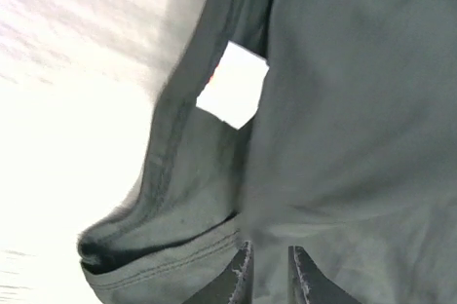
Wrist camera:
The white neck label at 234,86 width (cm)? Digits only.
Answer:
2.2
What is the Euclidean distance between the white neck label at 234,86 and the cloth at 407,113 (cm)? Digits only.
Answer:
9.1
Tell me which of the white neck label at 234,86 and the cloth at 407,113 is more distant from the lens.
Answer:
cloth
